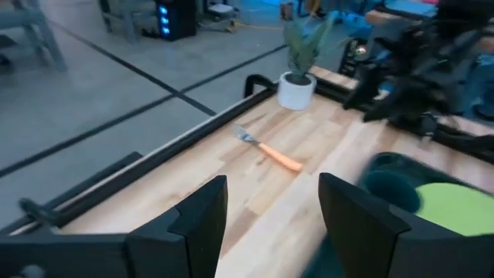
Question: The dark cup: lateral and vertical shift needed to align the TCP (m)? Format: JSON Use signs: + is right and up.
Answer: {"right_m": 0.205, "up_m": -0.142}

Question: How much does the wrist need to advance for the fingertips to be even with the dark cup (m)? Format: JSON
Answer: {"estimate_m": 0.248}

